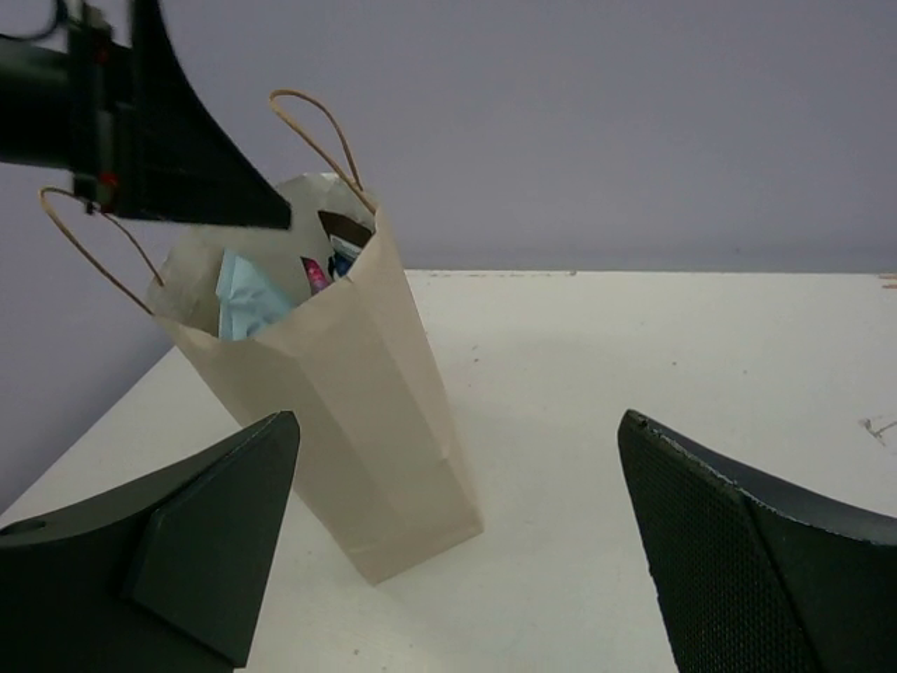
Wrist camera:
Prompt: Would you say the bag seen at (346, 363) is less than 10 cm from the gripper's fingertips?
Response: nope

